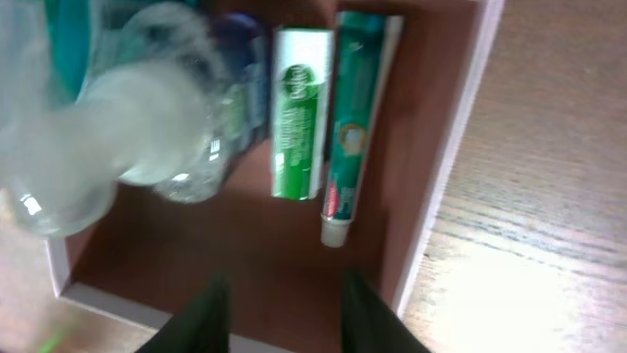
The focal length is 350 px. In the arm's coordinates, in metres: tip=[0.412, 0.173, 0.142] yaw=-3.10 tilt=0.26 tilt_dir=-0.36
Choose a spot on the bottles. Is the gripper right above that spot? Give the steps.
Bottles: pixel (149, 135)
Spot straight below the gripper: (321, 166)
Gap right in the picture ≈ -0.046 m
Gap up in the picture ≈ 0.034 m
Picture right, in the arm's axes = (cos(yaw), sin(yaw)) = (cos(-3.10), sin(-3.10)) = (-0.999, -0.042)
Picture up, in the arm's axes = (-sin(yaw), cos(yaw)) = (0.042, -0.999)
Move = gap right · picture right + gap up · picture up = -0.046 · (-0.999, -0.042) + 0.034 · (0.042, -0.999) = (0.047, -0.032) m
Target = tip + move = (0.412, 0.173) + (0.047, -0.032) = (0.459, 0.141) m
Length of the move = √(0.047² + (-0.032)²) = 0.057 m
Lined up (within 0.02 m)? 0.057 ≥ 0.02, so no
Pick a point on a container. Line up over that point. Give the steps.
Container: pixel (462, 114)
Spot straight below the gripper: (321, 166)
Gap right in the picture ≈ 0.053 m
Gap up in the picture ≈ 0.038 m
Picture right, in the arm's axes = (cos(yaw), sin(yaw)) = (cos(-3.10), sin(-3.10)) = (-0.999, -0.042)
Picture up, in the arm's axes = (-sin(yaw), cos(yaw)) = (0.042, -0.999)
Move = gap right · picture right + gap up · picture up = 0.053 · (-0.999, -0.042) + 0.038 · (0.042, -0.999) = (-0.051, -0.040) m
Target = tip + move = (0.412, 0.173) + (-0.051, -0.040) = (0.361, 0.133) m
Length of the move = √((-0.051)² + (-0.040)²) = 0.065 m
Lined up before the move (within 0.02 m)? 0.065 ≥ 0.02, so no
